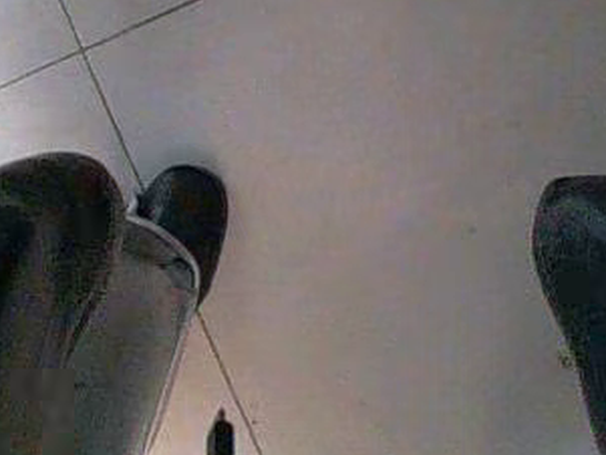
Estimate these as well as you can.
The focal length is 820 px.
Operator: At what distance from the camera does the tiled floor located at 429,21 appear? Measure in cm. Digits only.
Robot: 61.3
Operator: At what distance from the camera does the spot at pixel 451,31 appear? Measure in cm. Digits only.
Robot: 61.5
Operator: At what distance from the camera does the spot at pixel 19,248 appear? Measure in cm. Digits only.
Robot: 7.0
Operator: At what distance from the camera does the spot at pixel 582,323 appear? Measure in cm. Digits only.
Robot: 9.2
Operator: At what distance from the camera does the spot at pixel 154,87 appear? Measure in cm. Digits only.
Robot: 60.7
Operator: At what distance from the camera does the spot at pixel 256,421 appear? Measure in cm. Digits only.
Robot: 66.9
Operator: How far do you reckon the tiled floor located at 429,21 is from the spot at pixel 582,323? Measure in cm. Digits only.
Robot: 55.1
